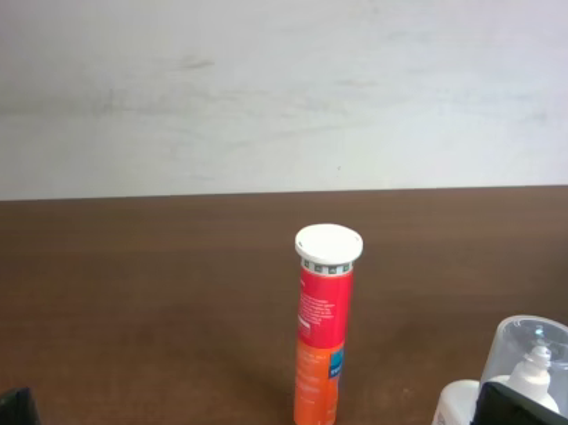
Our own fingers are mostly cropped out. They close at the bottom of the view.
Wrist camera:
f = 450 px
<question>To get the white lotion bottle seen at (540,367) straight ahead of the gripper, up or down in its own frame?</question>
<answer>In the end effector's frame, pointing straight at the white lotion bottle seen at (540,367) requires the gripper to move down.</answer>
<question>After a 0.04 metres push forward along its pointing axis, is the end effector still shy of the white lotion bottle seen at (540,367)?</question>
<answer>Yes</answer>
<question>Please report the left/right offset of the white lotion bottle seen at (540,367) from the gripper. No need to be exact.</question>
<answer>For the white lotion bottle seen at (540,367): 11 centimetres to the right.</answer>
